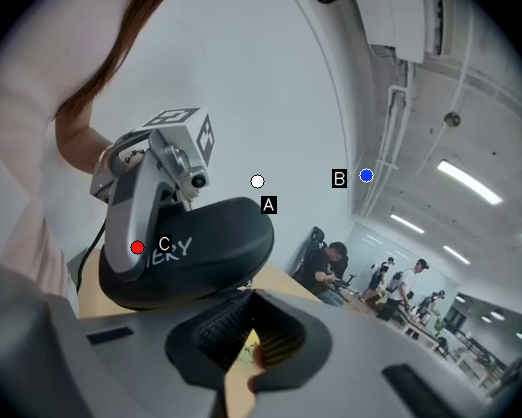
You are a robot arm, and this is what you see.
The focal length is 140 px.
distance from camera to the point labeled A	665mm.
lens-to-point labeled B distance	3111mm.
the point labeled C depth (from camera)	73mm.
